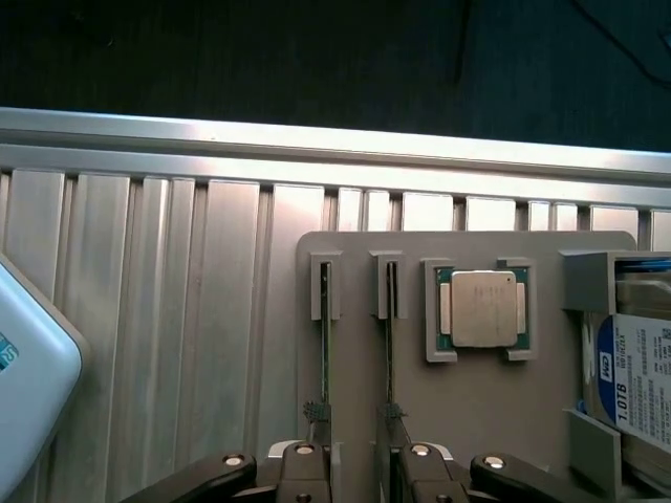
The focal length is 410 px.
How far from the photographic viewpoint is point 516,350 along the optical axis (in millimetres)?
235

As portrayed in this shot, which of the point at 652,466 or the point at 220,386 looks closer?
the point at 652,466

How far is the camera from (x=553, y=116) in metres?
1.156

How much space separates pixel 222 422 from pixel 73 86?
118.2cm

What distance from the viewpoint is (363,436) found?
9.42 inches

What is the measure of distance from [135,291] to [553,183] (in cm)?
26.9

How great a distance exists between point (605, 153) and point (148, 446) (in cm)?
33.9

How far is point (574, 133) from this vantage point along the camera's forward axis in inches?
45.52

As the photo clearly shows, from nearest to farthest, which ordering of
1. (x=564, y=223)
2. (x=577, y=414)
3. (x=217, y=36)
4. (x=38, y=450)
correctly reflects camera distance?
(x=38, y=450) → (x=577, y=414) → (x=564, y=223) → (x=217, y=36)

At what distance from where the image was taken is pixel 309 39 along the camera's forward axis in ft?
3.705

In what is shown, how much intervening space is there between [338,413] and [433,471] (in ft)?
0.495

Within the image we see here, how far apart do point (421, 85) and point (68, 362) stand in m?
1.133

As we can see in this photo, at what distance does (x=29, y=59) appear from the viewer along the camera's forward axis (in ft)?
3.558

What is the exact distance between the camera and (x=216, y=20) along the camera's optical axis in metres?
1.119

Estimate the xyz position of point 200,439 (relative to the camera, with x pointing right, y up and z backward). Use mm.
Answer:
(-80, -110, -247)

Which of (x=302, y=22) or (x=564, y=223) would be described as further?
(x=302, y=22)

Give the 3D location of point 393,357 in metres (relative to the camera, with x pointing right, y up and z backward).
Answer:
(0.033, -0.057, -0.233)

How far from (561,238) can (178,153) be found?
242mm

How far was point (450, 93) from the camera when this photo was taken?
3.746 ft

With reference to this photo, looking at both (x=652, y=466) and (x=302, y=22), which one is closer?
(x=652, y=466)

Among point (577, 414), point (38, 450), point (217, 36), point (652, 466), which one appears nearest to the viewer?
point (652, 466)

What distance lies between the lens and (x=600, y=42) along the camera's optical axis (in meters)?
1.185

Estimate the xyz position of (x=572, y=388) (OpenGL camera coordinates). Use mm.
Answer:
(143, -79, -245)
